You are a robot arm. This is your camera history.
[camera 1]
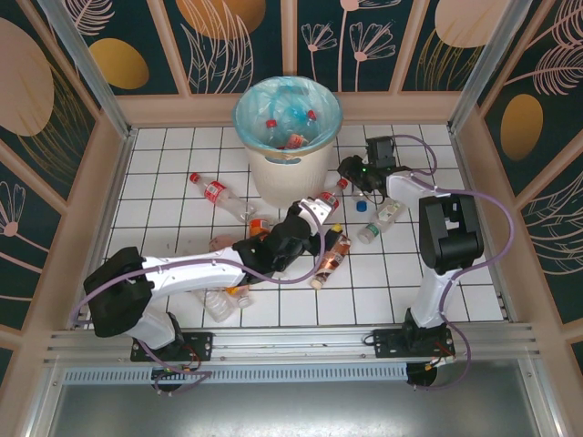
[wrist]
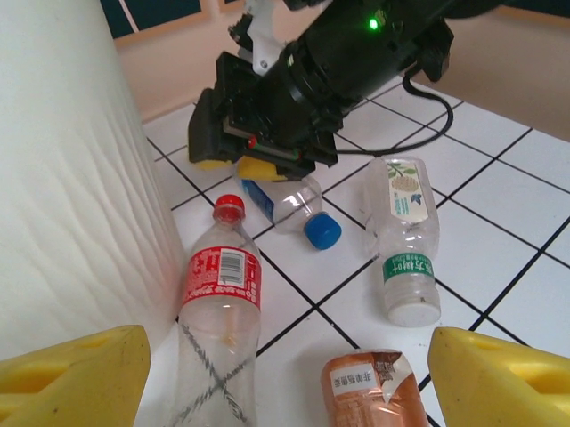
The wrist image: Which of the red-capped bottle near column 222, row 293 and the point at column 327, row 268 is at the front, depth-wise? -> The red-capped bottle near column 222, row 293.
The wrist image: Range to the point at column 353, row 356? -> Around 22 cm.
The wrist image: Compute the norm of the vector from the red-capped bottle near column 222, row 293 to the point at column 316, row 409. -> Around 11 cm.
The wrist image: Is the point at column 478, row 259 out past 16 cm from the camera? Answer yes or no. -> Yes.
